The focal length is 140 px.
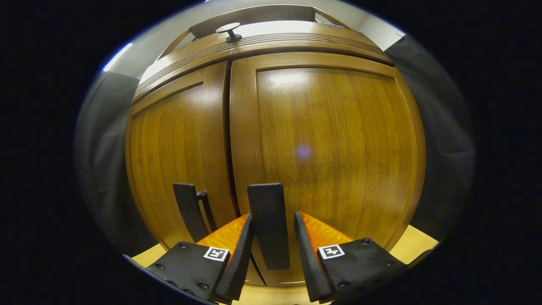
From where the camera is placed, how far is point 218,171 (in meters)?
0.13

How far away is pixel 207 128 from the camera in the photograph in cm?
13.4

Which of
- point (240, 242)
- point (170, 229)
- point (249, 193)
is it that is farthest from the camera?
point (170, 229)

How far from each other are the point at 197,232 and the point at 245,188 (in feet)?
0.28

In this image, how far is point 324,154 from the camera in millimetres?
126

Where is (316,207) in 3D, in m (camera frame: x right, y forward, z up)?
(0.048, 0.129, -0.063)

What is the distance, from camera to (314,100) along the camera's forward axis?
0.12 metres

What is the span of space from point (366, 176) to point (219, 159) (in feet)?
0.53

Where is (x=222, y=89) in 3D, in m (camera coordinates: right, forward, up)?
(-0.057, 0.130, 0.086)

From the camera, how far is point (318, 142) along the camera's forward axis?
126 millimetres

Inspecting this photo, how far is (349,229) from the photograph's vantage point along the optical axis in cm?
12.6

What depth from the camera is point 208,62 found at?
0.13 meters

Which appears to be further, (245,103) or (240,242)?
(245,103)

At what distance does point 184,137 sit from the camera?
0.472 ft

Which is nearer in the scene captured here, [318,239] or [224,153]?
[318,239]

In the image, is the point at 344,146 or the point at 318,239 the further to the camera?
the point at 344,146

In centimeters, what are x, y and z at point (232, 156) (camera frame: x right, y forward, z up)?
(-4.0, 13.2, 0.0)

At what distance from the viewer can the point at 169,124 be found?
0.483ft

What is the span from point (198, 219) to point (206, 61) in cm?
22.7

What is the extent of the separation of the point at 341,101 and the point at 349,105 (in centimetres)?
1.1

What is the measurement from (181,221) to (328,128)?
25.3 cm

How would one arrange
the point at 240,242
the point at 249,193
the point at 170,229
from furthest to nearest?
the point at 170,229 > the point at 249,193 > the point at 240,242

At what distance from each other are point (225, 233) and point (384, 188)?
181 millimetres
